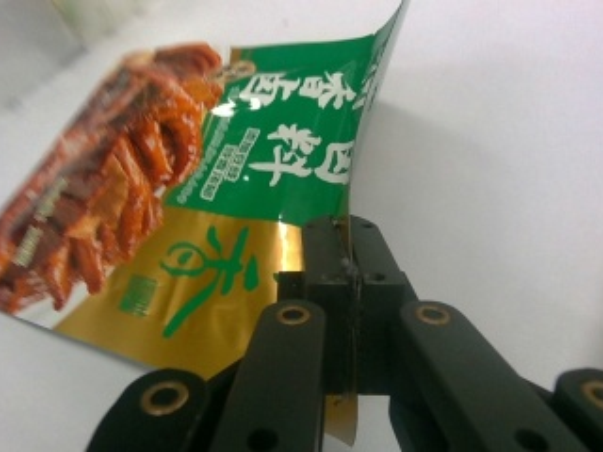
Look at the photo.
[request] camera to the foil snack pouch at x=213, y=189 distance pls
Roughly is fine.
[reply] The camera sees the foil snack pouch at x=213, y=189 at a depth of 174 millimetres.
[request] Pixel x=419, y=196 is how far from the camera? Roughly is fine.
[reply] The range from the camera to pixel x=419, y=196 is 172 millimetres.
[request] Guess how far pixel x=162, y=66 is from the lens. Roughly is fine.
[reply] Relative to the camera, pixel x=162, y=66 sits at a depth of 220 millimetres.
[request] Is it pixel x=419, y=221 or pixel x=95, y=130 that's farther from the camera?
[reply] Of pixel x=419, y=221 and pixel x=95, y=130, the more remote from the camera is pixel x=95, y=130.
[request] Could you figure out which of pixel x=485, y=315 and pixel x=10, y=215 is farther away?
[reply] Of pixel x=485, y=315 and pixel x=10, y=215, the one sitting further away is pixel x=10, y=215.
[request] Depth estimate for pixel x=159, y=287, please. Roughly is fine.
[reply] In this image, the depth of pixel x=159, y=287 is roughly 159 millimetres.
